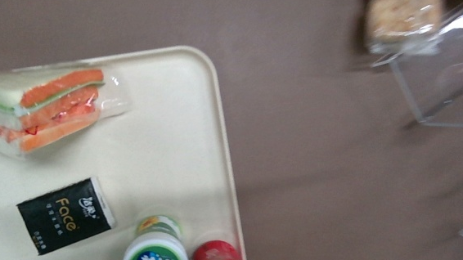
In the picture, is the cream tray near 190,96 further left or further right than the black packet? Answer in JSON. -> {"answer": "right"}
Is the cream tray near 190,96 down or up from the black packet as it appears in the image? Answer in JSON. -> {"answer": "up"}
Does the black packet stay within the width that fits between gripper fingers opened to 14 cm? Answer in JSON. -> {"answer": true}
